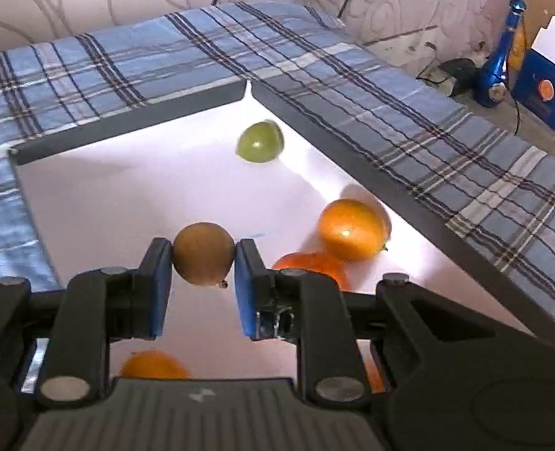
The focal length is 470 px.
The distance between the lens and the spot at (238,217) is twenty-seven centimetres.
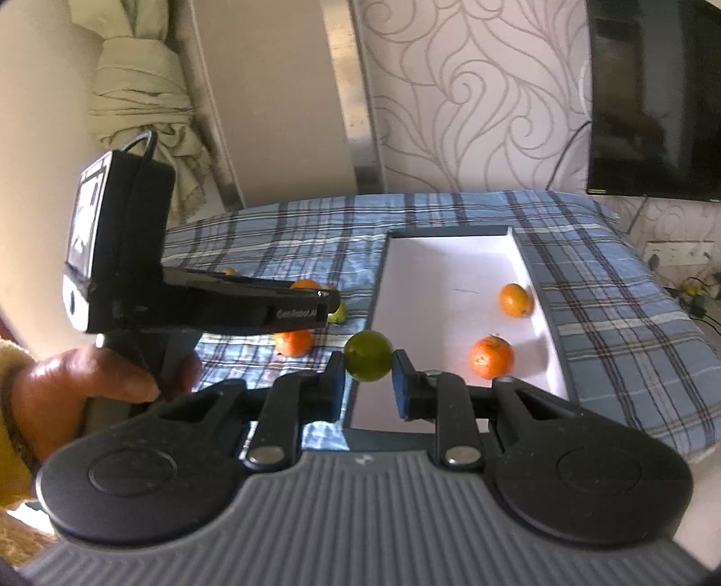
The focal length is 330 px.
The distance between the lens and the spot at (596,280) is thirty-six centimetres.
